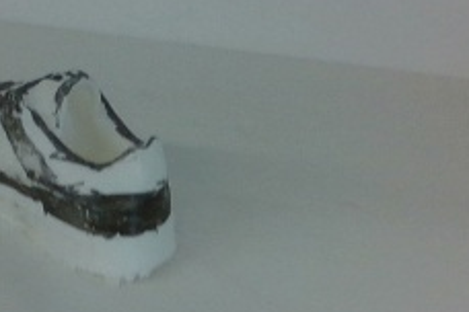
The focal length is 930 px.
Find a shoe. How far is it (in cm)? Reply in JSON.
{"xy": [35, 169], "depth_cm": 38.5}
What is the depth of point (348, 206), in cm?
47.0
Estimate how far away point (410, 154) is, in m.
0.529
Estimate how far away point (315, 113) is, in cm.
56.8
